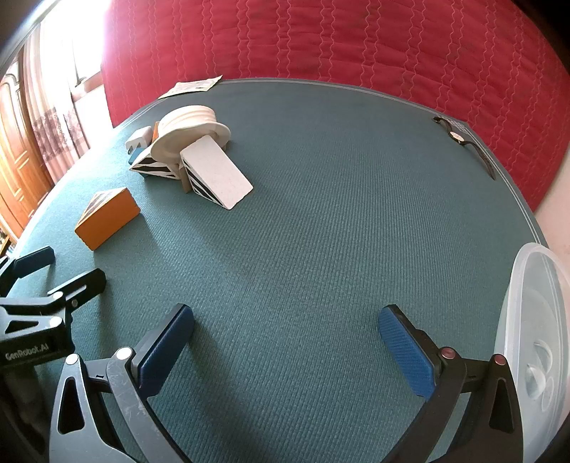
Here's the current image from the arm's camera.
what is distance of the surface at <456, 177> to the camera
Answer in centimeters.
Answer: 19.8 centimetres
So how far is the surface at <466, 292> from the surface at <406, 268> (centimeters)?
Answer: 5.5 centimetres
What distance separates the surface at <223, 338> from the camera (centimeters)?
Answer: 10.5 centimetres
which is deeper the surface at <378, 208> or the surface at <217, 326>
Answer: the surface at <378, 208>
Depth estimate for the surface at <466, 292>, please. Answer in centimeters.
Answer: 11.7 centimetres
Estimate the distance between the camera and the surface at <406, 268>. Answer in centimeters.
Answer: 13.0 centimetres
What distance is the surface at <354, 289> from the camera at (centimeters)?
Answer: 12.3 centimetres
